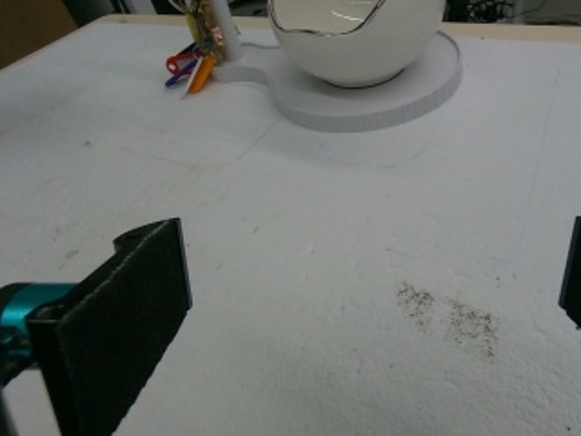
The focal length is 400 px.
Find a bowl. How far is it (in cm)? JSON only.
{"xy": [353, 40], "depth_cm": 26.3}
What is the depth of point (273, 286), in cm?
21.7
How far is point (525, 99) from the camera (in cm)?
29.7
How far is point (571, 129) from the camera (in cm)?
26.5
